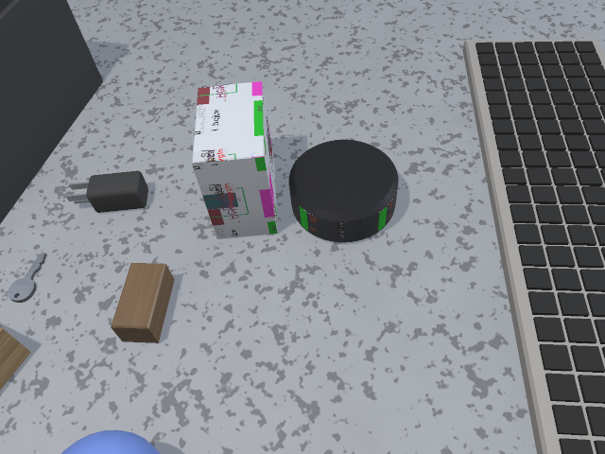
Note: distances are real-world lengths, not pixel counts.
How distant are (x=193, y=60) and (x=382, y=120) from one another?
0.730 feet

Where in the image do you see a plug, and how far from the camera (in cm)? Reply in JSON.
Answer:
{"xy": [112, 191], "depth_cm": 41.8}

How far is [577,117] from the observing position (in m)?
0.446

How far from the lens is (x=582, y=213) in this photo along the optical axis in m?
0.385

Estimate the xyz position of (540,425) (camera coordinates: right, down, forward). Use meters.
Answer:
(0.139, 0.116, 0.302)

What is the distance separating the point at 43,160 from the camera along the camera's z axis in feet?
1.560

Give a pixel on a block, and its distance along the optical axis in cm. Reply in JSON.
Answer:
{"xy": [143, 303], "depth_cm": 35.4}

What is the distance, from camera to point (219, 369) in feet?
1.142

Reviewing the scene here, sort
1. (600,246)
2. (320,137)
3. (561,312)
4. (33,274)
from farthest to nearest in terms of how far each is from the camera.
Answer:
(320,137) → (33,274) → (600,246) → (561,312)

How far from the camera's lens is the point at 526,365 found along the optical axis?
12.78 inches

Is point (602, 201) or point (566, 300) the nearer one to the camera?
point (566, 300)

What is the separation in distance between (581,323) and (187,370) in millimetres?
260

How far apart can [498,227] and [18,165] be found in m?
0.402

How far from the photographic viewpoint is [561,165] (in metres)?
0.415

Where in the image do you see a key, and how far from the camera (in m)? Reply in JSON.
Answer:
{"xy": [25, 283], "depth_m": 0.395}

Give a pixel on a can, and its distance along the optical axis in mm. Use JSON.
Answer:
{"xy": [343, 190], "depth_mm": 389}

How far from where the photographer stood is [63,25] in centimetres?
47.5

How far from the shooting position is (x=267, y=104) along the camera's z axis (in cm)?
50.8

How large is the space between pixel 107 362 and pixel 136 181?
0.481 ft

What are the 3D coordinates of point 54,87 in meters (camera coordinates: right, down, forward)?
(-0.228, -0.128, 0.476)

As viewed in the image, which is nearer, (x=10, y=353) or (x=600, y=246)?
(x=10, y=353)
